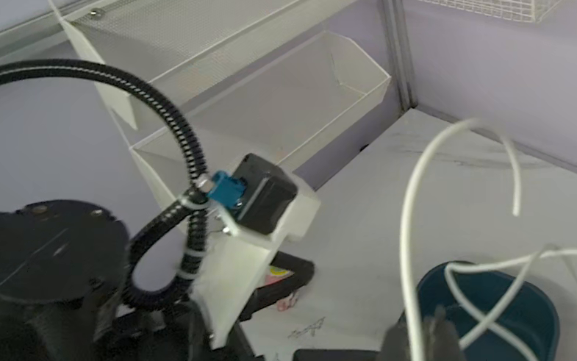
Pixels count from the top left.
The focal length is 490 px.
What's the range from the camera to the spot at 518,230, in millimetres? Its depth is about 672mm.
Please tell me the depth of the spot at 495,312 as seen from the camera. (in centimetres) That's 59.0cm.
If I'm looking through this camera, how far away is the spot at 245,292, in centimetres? Somewhere near 30.8cm.
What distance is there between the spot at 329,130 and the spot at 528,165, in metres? Roughly 0.332m in a straight line.
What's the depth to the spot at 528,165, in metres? Around 0.744m.
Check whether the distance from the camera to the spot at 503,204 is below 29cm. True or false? false
